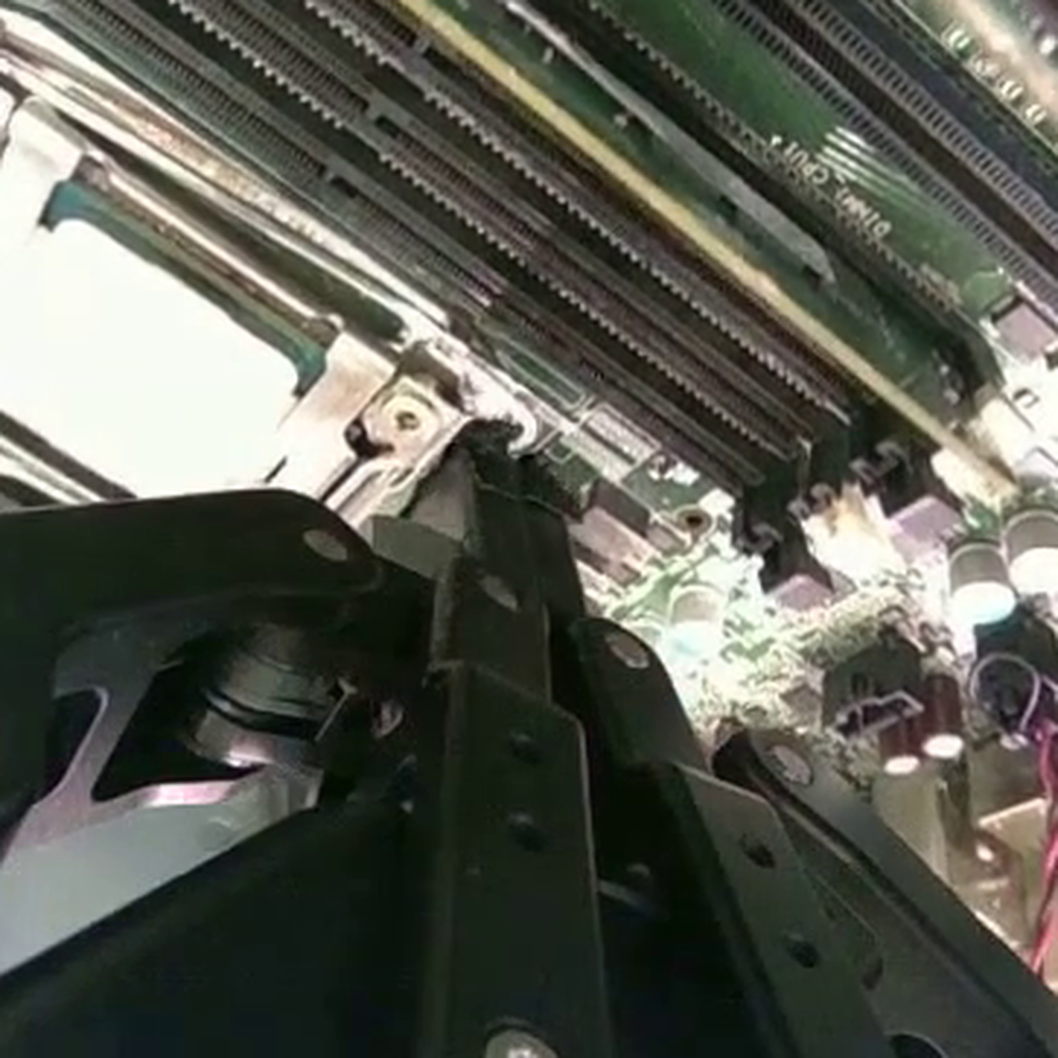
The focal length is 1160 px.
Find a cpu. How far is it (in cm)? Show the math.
Pixel: (112, 354)
Opposite edges: (17, 298), (257, 453)
Size in pixels = sqrt((257 - 17)^2 + (453 - 298)^2) = 286 px
Actual size: about 4.0 cm
Depth = focal length * actual size / size in pixels = 1160 * 4.0 / 286 = 16.2 cm
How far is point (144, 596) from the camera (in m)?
0.093
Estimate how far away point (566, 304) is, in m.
0.147
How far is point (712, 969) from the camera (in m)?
0.081
